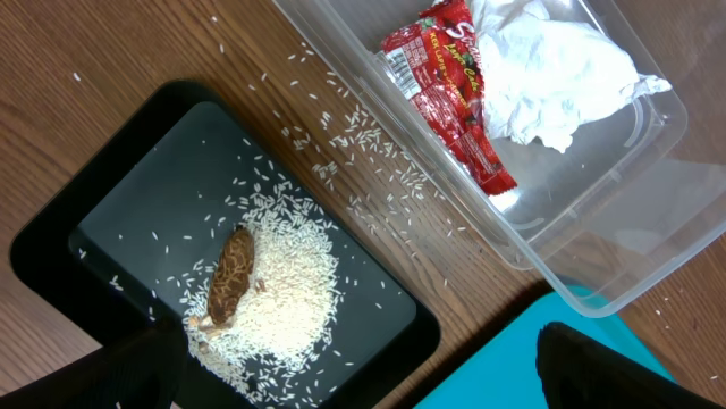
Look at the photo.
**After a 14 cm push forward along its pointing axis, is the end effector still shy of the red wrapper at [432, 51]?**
yes

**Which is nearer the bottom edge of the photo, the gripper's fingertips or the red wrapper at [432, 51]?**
the gripper's fingertips

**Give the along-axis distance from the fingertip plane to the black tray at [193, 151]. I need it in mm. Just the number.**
199

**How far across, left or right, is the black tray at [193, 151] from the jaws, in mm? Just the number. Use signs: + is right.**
-131

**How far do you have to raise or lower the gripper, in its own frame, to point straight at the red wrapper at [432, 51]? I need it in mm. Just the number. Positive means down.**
-57

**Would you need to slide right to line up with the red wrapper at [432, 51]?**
yes

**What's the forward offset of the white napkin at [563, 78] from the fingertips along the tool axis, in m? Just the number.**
0.177

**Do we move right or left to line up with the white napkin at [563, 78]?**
right

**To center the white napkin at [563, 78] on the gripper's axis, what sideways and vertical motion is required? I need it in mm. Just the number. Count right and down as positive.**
(128, -42)

